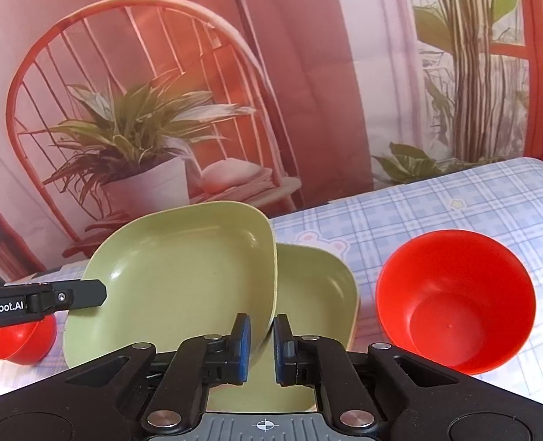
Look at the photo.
Operator: I want to know how far the spot at pixel 155,30 is from the camera. (Unit: millimeters) No need to be exact. Format: JSON
Robot: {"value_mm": 330}
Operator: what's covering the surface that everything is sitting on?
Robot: a light checkered cloth
Operator: From the camera's point of view, how much farther is the blue plaid cloth at 474,203 than the pale green plate at 180,273, in millimeters? No need to be exact. Format: JSON
Robot: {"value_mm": 110}
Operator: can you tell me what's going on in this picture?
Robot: a black gripper is holding a pale green dish above another green one, with red bowls on either side and a backdrop showing a potted plant on a chair.
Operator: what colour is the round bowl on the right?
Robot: red
